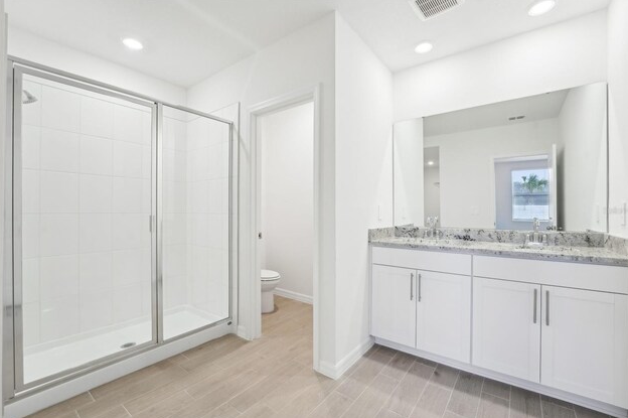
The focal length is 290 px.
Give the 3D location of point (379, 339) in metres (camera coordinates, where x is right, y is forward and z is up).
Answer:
(0.56, 2.46, -1.12)

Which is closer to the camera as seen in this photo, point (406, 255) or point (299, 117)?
point (406, 255)

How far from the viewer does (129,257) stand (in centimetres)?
285

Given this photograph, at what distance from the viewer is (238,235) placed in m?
2.75

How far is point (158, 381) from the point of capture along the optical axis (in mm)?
1987

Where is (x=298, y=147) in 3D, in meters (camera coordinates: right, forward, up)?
(-0.20, 3.70, 0.79)

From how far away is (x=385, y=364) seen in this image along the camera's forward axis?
7.18 ft

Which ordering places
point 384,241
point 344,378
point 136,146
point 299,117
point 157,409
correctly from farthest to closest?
point 299,117
point 136,146
point 384,241
point 344,378
point 157,409

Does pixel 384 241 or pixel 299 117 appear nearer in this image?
pixel 384 241

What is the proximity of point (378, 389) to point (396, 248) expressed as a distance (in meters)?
1.00

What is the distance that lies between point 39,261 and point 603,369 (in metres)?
3.90

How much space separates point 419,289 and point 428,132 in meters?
1.44

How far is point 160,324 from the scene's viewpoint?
2.33 metres

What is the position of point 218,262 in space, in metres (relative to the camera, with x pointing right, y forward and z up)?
(-0.96, 2.91, -0.54)

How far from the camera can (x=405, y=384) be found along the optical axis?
193 cm

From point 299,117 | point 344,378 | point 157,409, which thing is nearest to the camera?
point 157,409

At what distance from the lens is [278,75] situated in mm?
2394

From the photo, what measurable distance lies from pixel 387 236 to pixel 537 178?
4.11 feet

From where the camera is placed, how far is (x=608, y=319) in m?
1.57

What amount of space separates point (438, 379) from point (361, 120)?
199cm

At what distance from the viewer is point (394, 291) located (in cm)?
232

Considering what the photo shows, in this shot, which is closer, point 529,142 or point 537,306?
point 537,306

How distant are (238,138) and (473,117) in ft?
6.92
